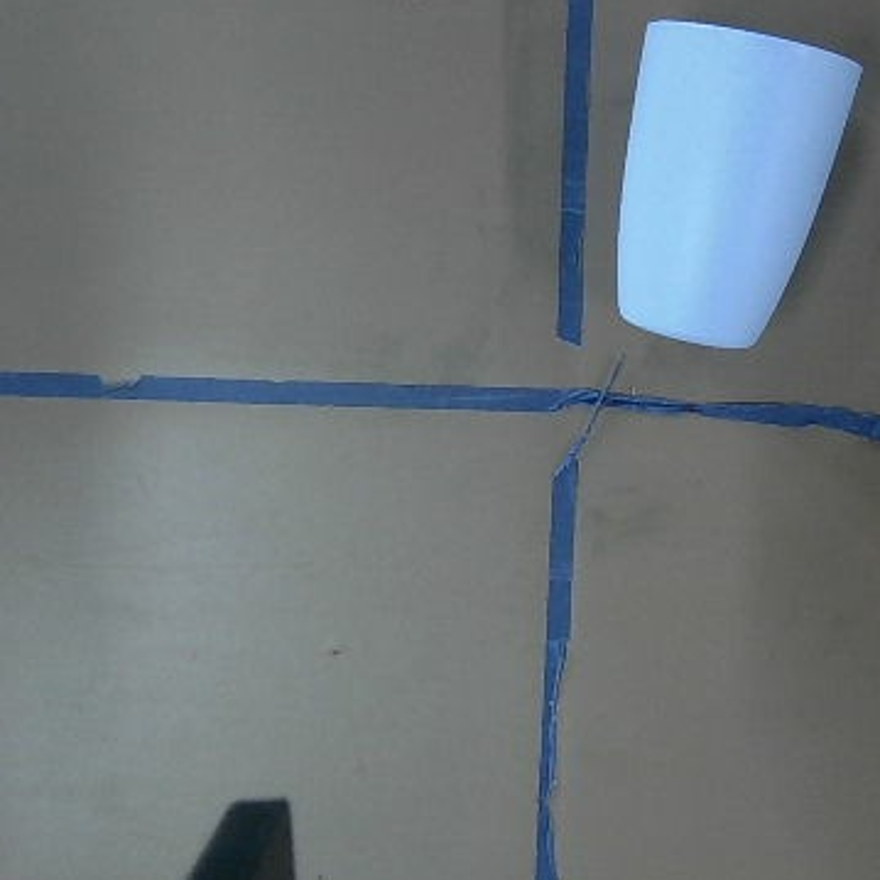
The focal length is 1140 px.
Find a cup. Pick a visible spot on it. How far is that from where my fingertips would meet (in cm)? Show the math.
Where the fingertips would meet: pixel (639, 818), depth ≈ 16.0 cm
Cup: pixel (741, 111), depth ≈ 38.5 cm
Forward = object depth − fingertip depth = 38.5 − 16.0 = 22.5 cm
Right of the fingertips ≈ 5.2 cm
Down from the fingertips ≈ -15.8 cm
Straight-line distance = √(forward² + right² + down²) = √(22.5² + 5.2² + (-15.8)²) = 28.0 cm
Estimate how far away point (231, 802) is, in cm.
48.2
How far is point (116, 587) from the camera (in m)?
0.47
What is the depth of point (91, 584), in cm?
47.2
